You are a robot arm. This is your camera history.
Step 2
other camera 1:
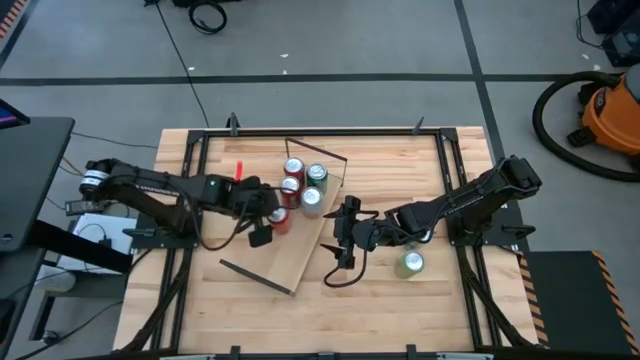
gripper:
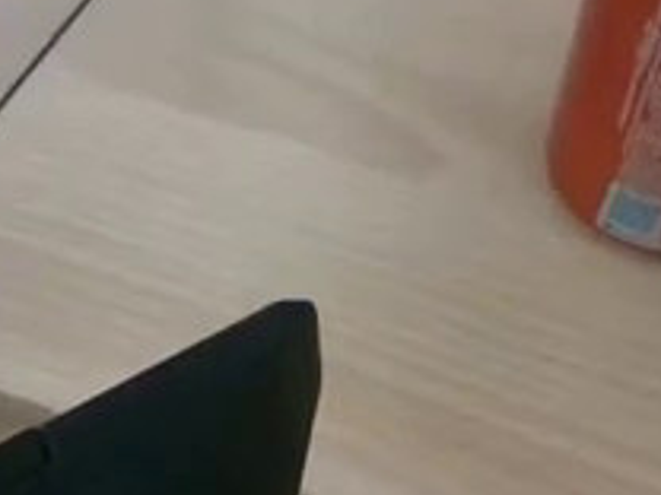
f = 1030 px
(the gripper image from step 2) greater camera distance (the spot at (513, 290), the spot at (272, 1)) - The spot at (272, 1)
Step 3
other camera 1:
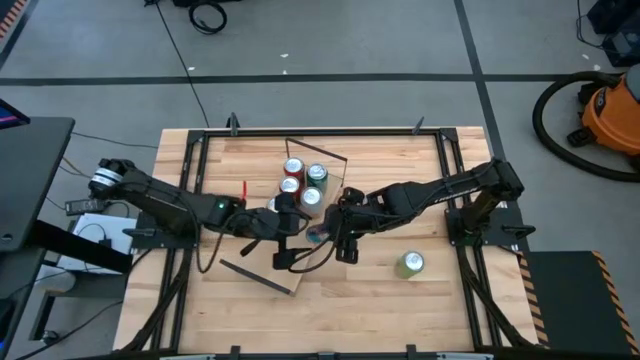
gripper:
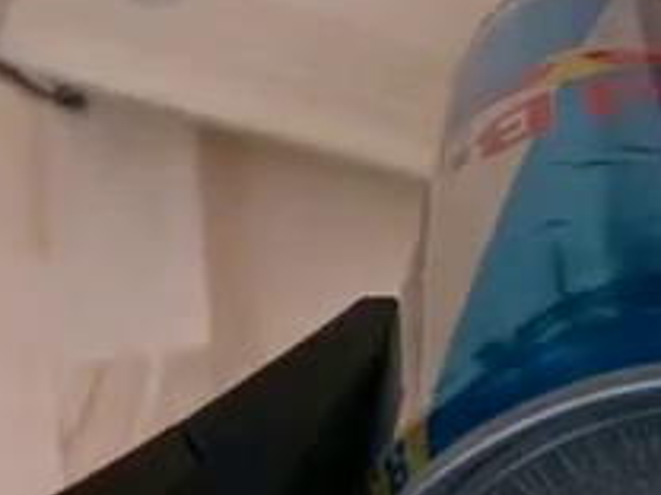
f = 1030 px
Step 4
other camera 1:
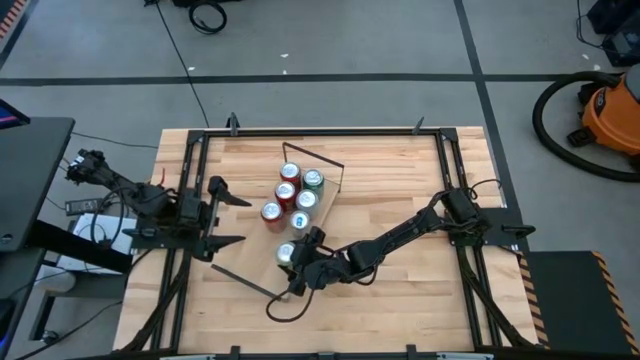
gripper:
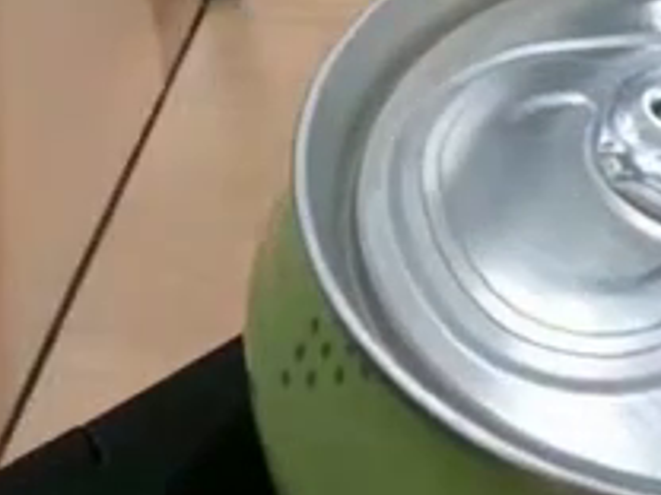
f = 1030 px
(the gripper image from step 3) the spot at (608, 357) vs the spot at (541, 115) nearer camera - The spot at (608, 357)
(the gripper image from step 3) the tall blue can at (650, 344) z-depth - 0.06 meters
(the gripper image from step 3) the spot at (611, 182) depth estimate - 0.08 meters
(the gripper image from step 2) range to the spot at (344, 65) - 0.33 meters
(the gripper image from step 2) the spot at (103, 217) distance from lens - 0.29 meters
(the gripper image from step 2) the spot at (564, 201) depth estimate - 0.30 meters
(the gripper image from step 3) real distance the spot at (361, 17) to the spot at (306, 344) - 0.21 meters
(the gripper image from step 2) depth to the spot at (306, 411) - 0.11 meters
